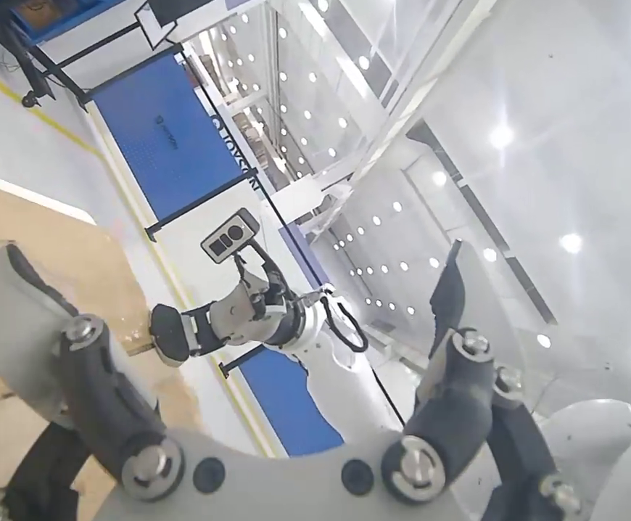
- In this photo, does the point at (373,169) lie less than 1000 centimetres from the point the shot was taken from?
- yes
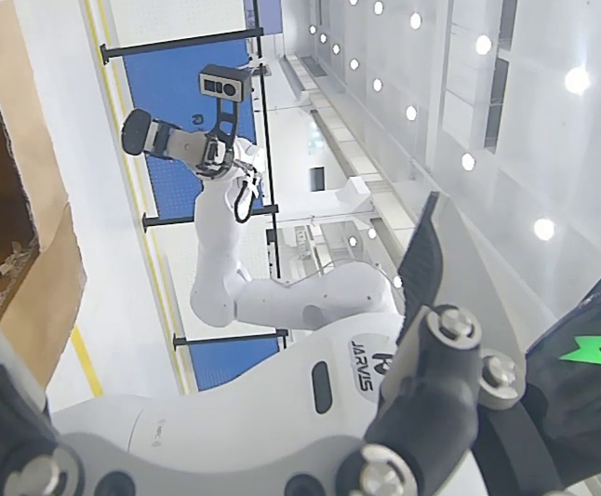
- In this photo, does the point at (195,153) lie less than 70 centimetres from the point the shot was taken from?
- yes
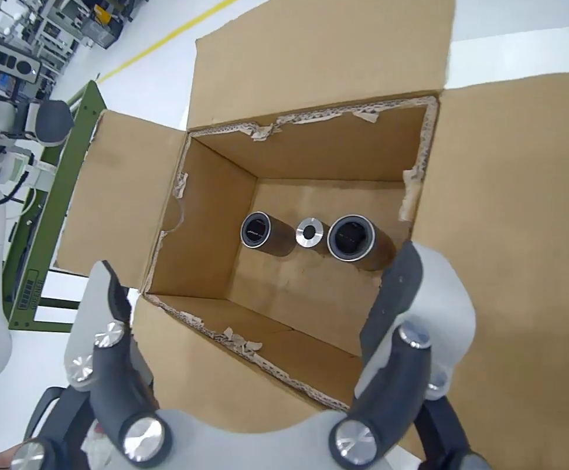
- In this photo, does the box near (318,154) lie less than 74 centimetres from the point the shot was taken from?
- yes
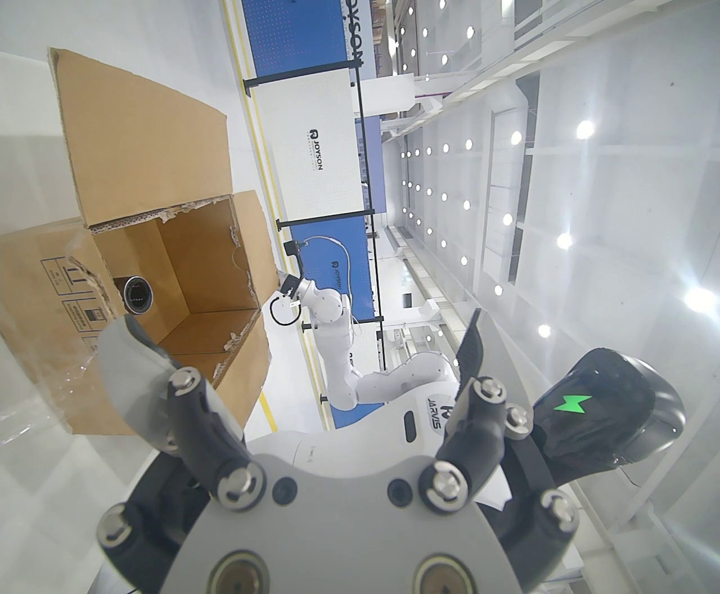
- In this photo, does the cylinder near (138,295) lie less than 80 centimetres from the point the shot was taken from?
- yes
